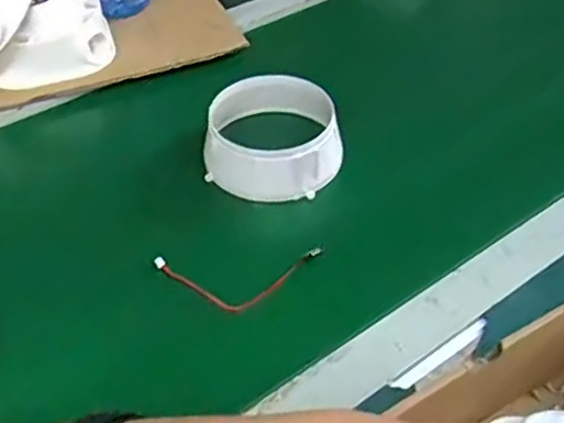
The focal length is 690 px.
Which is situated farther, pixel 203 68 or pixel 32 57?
pixel 203 68

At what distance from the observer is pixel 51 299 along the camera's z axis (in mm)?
794

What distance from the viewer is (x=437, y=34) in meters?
1.073

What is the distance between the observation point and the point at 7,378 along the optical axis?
2.509 ft

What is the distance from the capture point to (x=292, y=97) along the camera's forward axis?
652mm

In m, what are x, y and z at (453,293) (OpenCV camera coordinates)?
(0.127, 0.060, 0.524)

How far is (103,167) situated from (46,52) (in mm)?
161

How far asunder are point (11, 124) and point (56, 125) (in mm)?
54

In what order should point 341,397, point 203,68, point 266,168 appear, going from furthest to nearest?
point 203,68 > point 266,168 > point 341,397

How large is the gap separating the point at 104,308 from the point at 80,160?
0.178m

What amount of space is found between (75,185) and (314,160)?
33.9 cm

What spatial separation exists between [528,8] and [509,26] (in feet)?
0.143

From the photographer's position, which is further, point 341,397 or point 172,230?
point 172,230

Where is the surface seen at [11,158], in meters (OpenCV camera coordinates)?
(-0.294, -0.058, 0.746)

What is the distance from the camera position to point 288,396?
0.471 meters

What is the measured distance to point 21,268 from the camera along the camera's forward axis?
0.775m

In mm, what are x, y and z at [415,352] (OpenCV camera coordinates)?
(91, 96, 491)

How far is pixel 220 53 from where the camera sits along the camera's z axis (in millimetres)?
760

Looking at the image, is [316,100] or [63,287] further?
[63,287]

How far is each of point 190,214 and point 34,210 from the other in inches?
7.38

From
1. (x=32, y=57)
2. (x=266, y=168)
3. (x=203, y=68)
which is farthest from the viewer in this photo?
(x=203, y=68)

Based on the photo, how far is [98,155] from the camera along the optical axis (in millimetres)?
800

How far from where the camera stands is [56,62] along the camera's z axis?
70.9 centimetres
